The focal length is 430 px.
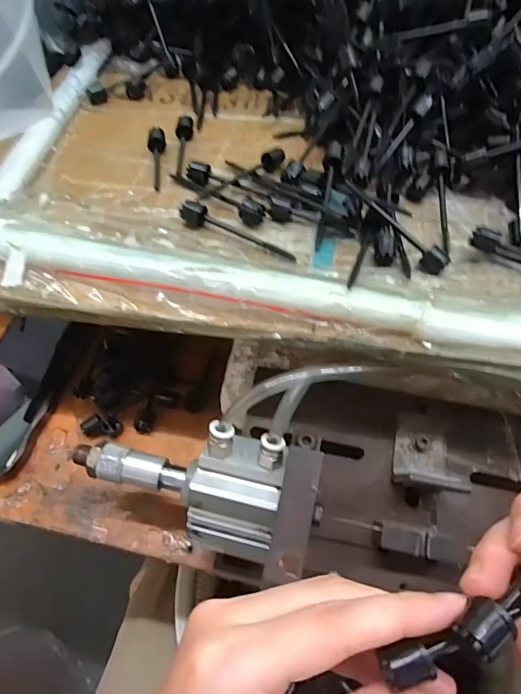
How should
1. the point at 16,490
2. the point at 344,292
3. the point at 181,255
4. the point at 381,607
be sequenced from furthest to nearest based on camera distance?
1. the point at 16,490
2. the point at 181,255
3. the point at 344,292
4. the point at 381,607

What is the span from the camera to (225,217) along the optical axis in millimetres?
306

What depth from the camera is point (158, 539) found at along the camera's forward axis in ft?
1.05

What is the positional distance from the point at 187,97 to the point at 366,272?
0.26 meters

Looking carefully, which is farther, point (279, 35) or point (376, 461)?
point (279, 35)

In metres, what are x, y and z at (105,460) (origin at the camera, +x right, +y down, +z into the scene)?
(-0.099, 0.072, 0.274)

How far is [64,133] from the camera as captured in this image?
36.5cm

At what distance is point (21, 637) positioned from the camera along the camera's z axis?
0.76 m

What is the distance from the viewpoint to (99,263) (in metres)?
0.27

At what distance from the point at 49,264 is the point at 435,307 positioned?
0.24 meters

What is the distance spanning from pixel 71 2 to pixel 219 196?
314 millimetres

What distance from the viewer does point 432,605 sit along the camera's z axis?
0.15 meters

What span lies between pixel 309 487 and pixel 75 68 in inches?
16.70

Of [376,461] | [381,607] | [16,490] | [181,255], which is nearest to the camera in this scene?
[381,607]

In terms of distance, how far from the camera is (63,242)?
0.28 meters

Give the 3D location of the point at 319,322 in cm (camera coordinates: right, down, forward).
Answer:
(3.5, -1.5, 25.3)

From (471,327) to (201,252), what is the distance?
0.555ft

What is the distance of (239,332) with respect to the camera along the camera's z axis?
26.0 cm

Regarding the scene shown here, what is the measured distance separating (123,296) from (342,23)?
0.26 m

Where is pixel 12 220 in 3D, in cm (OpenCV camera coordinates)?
(-16.3, -8.3, 28.5)

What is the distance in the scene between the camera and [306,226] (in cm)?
30.4

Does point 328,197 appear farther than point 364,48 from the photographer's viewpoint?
No

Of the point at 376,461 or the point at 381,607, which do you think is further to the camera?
the point at 376,461
